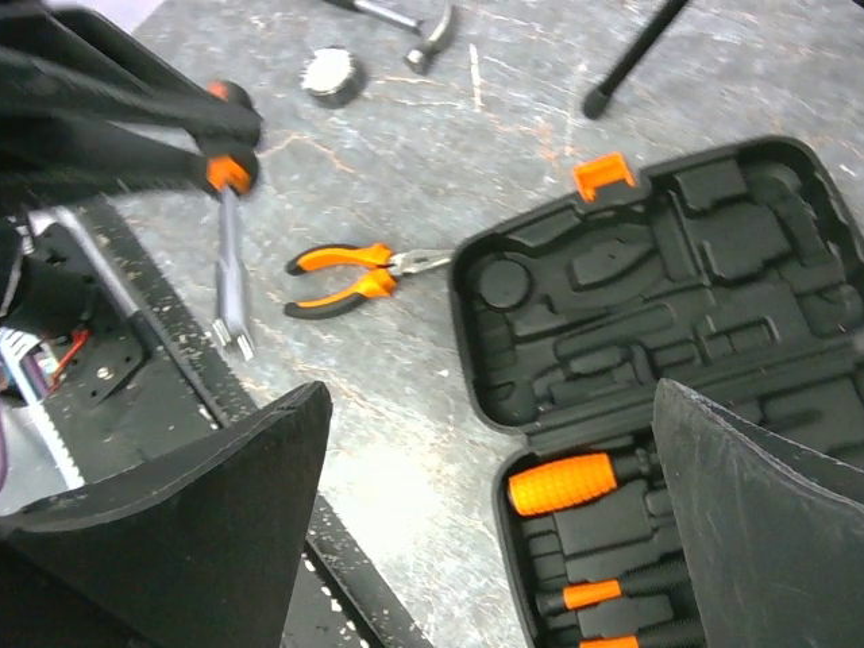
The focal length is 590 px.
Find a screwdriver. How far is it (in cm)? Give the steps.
Location: (567, 482)
Edge pixels: (577, 457), (589, 501)
Span in pixels = sqrt((589 - 577)^2 + (501 - 457)^2) = 46 px
Physical span ≈ 2.7 cm
Distance from the camera = focal length * physical span / span in pixels = 590 * 2.7 / 46 = 34.6 cm
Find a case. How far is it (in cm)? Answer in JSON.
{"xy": [690, 276], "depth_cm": 38.6}
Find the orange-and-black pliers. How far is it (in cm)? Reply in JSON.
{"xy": [389, 263], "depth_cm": 44.2}
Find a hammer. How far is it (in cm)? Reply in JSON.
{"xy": [432, 30], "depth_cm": 49.4}
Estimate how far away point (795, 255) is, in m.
0.370
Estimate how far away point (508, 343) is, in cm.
40.9
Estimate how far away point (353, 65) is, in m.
0.507
